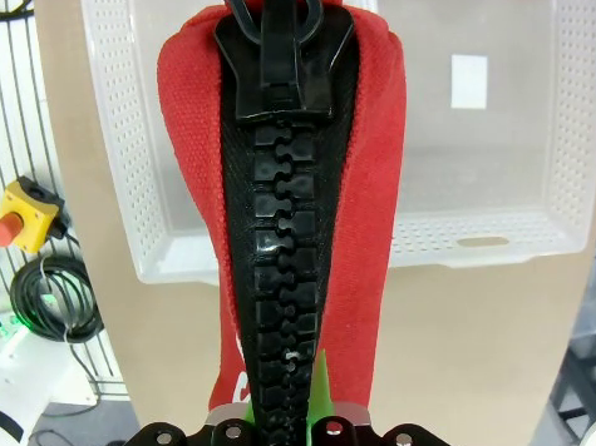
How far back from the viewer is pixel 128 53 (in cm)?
36.9

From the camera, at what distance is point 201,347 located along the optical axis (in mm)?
515

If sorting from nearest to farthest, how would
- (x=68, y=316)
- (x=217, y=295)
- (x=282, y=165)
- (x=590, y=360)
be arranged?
1. (x=282, y=165)
2. (x=217, y=295)
3. (x=68, y=316)
4. (x=590, y=360)

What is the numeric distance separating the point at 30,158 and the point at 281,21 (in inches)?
23.20

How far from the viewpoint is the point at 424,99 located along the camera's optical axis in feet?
1.310

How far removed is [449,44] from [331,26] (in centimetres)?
33.3

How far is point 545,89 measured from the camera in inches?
15.39

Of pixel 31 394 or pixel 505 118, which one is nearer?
pixel 505 118

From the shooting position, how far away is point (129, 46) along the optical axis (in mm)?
370

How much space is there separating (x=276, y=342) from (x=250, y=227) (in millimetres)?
25

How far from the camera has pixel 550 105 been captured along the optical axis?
15.63 inches

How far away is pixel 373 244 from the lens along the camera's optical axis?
0.143 metres

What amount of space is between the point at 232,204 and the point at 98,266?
43.5 centimetres

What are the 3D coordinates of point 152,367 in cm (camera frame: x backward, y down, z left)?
(-52.9, 18.0, 18.2)

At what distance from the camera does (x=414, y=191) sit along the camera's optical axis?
0.435 metres

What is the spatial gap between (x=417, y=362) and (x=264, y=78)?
507 millimetres

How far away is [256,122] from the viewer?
0.086 metres

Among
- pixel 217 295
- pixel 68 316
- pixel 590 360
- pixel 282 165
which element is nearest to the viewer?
pixel 282 165

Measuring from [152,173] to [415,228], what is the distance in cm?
25.7

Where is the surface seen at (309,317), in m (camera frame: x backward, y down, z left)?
(-0.094, 0.020, -0.002)

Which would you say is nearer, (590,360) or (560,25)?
(560,25)

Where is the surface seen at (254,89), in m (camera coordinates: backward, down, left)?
(-0.087, -0.026, 0.009)

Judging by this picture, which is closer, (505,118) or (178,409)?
(505,118)
